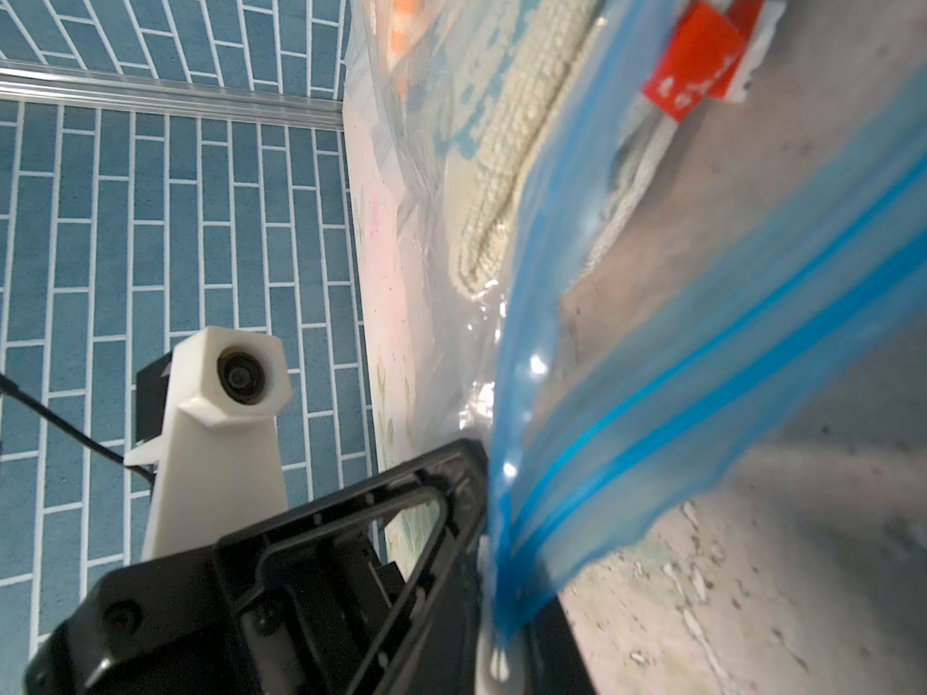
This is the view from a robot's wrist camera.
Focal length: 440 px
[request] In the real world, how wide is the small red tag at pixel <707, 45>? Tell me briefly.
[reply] My estimate is 0.011 m.
